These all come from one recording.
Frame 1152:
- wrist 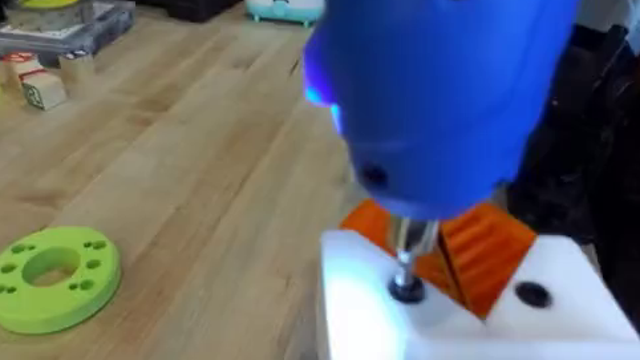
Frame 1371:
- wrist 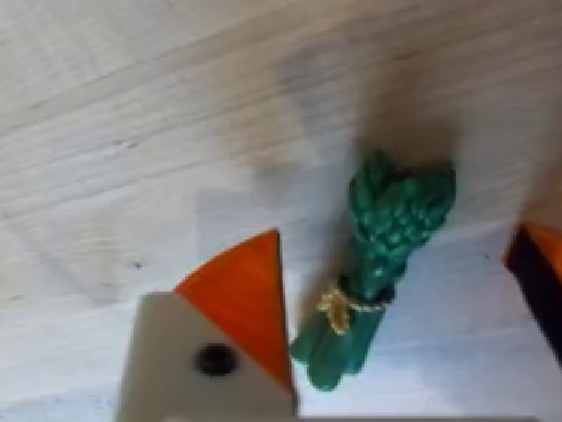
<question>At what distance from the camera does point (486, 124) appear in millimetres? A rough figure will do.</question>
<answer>178 millimetres.</answer>
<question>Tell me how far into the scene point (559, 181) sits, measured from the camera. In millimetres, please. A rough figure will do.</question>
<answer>183 millimetres.</answer>
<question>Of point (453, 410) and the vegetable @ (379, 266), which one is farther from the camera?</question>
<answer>Point (453, 410).</answer>
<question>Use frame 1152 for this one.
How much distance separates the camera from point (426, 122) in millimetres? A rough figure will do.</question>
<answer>113 millimetres.</answer>
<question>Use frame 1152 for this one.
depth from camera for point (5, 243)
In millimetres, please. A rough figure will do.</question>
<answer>377 millimetres.</answer>
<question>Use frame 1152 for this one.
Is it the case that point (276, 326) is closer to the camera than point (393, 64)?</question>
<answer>No.</answer>
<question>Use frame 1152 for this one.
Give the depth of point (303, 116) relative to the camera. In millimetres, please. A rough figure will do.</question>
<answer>568 millimetres.</answer>
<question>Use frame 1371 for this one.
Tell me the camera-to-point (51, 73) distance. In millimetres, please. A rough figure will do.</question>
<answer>194 millimetres.</answer>
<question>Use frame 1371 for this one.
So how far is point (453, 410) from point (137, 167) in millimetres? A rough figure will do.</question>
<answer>171 millimetres.</answer>
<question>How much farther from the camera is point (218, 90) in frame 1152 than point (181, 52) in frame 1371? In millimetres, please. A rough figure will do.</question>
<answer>422 millimetres.</answer>
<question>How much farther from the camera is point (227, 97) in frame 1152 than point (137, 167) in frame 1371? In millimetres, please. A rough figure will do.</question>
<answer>384 millimetres.</answer>
